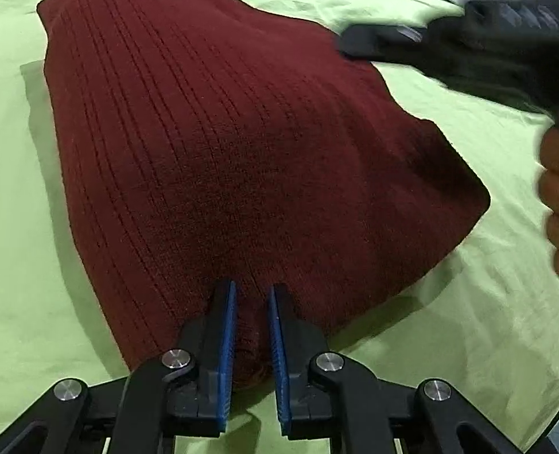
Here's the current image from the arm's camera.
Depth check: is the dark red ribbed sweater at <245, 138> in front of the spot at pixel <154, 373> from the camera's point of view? no
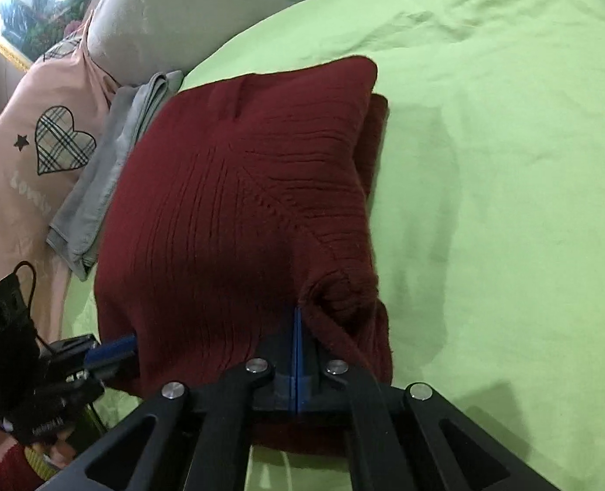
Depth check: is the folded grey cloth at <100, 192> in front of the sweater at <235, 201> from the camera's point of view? no
